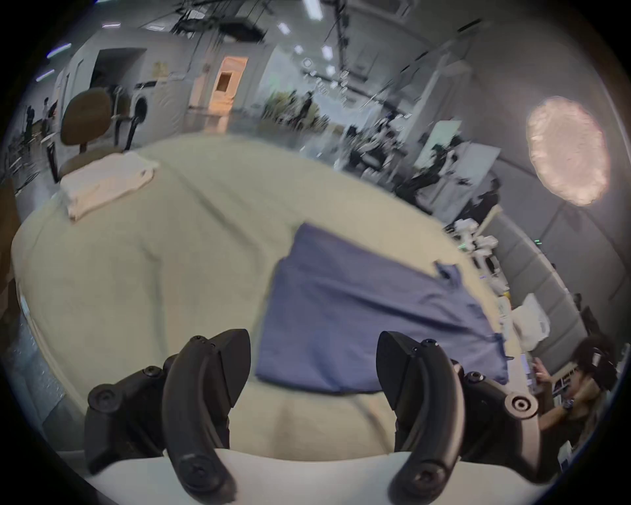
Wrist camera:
Estimate how far from the lens the point at (327, 220) is. Reply in plain English. -> Depth: 17.5 in.
Estimate how far from the lens the point at (271, 132) is. Reply in plain English. -> Depth: 148.5 in.
Estimate how far from the lens the point at (428, 308) is. Reply in plain English. -> Depth: 13.1 in.
Estimate how far from the lens the point at (304, 370) is. Reply in plain English. -> Depth: 6.8 in.
Estimate how far from the lens the point at (417, 147) is. Reply in plain English. -> Depth: 179.8 in.
Estimate how far from the lens the point at (191, 330) is. Reply in plain English. -> Depth: 6.3 in.
